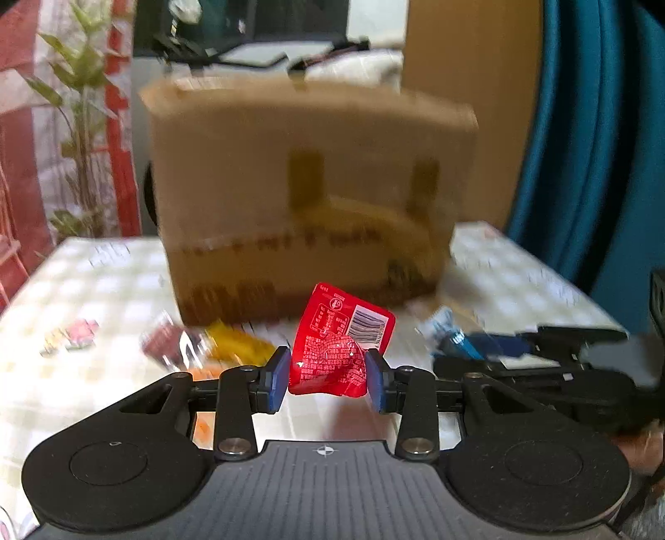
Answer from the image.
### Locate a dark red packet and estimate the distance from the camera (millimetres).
<170, 343>, 267 mm

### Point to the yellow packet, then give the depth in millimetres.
<236, 343>, 273 mm

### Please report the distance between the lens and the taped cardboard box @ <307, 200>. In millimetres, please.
257 mm

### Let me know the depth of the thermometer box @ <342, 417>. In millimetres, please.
There isn't a thermometer box in this view.

